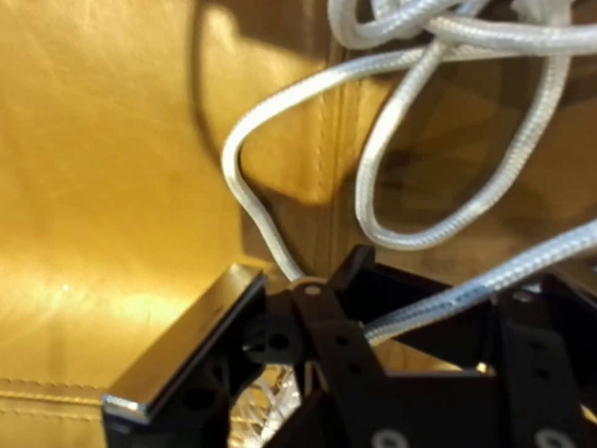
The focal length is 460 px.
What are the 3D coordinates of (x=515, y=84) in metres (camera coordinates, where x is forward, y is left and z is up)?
(0.152, -0.071, 0.045)

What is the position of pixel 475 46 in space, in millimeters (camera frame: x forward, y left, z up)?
(136, -52, 52)

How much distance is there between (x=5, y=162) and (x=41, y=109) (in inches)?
1.18

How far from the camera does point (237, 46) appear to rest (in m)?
0.155

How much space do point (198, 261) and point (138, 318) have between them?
0.130 ft

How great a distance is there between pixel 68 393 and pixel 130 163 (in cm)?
10.8

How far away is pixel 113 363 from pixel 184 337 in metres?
0.117

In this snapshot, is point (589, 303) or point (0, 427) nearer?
point (589, 303)

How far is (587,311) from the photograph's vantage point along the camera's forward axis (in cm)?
11.5

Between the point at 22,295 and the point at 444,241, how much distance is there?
0.183m

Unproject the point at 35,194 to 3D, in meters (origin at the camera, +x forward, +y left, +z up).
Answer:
(0.185, 0.109, 0.012)

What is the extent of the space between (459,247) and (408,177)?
1.45 inches

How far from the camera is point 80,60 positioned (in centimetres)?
16.1

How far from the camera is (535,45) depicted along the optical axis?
0.129 metres

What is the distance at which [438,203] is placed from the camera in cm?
17.2

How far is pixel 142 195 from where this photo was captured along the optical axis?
0.595ft

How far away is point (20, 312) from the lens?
0.200 metres

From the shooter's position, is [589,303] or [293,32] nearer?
[589,303]

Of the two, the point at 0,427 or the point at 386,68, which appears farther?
the point at 0,427

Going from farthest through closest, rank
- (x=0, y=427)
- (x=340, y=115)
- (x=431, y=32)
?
(x=0, y=427) > (x=340, y=115) > (x=431, y=32)

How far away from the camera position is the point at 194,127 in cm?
16.8

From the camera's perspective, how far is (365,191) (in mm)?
164

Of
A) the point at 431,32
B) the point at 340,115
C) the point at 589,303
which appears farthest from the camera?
the point at 340,115
